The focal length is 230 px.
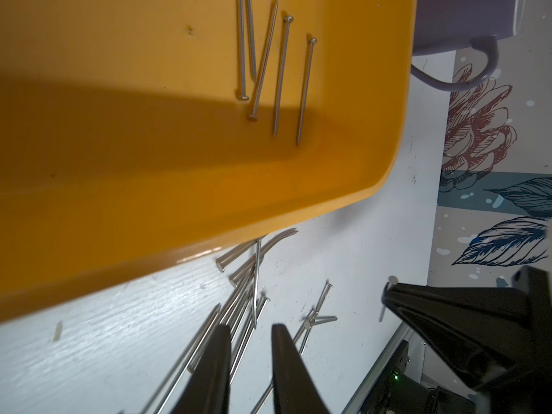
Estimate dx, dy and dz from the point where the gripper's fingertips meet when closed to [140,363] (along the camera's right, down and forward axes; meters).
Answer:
(-0.064, 0.031, 0.025)

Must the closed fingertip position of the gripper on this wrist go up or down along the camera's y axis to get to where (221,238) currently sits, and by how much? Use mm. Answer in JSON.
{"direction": "up", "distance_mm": 40}

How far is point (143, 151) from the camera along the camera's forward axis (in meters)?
0.104

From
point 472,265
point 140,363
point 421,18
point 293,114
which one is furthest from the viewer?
point 472,265

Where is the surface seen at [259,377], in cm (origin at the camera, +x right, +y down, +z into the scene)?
(-1.5, 13.5, 19.8)

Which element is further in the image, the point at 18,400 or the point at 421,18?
the point at 421,18

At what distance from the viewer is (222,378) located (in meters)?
0.074

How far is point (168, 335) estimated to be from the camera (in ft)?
0.427

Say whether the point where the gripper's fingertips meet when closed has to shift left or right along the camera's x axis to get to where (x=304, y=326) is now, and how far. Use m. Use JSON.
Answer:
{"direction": "right", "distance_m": 0.036}

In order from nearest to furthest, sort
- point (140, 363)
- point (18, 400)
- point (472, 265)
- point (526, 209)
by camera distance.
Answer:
point (18, 400)
point (140, 363)
point (526, 209)
point (472, 265)

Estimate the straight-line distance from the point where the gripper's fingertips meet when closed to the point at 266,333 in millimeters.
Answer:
112

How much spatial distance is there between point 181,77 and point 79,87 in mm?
44

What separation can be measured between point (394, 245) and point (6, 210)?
17.30 inches

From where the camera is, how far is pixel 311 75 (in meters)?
0.183

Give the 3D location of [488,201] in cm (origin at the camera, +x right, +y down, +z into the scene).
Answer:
(47.8, -1.1, 57.7)

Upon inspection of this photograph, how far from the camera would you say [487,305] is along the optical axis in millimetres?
172

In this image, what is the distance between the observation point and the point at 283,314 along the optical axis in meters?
0.210

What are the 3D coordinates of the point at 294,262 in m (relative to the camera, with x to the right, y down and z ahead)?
(0.015, 0.046, 0.209)

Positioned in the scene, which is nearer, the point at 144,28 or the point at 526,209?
the point at 144,28

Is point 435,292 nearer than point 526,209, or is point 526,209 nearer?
point 435,292

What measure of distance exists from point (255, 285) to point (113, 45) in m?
0.152

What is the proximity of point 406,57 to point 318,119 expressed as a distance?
66mm

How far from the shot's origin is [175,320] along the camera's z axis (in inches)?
5.20

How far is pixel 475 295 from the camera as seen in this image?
17.8 cm

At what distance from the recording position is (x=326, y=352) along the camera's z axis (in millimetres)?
282

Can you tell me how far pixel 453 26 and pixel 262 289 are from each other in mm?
262

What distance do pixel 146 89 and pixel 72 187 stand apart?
5.1 centimetres
